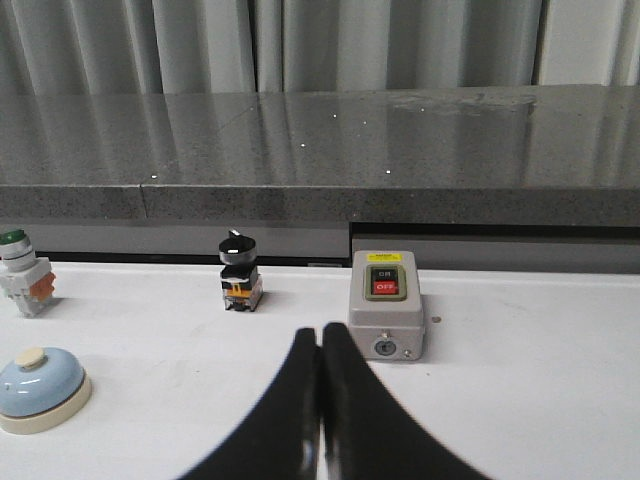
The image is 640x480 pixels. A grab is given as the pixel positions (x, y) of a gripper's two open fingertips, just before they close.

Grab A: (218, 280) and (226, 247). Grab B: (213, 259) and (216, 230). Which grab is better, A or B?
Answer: A

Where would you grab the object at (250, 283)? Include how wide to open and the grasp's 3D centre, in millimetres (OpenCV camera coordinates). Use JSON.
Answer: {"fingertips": [[210, 263], [268, 259]], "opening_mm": 54, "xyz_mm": [-73, 31, 462]}

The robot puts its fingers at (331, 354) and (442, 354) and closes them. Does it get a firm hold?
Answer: No

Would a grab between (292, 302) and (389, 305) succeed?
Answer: No

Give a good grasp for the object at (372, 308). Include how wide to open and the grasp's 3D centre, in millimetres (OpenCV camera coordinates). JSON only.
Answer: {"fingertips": [[339, 306], [430, 308]], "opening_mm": 78, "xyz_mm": [58, 68, 426]}

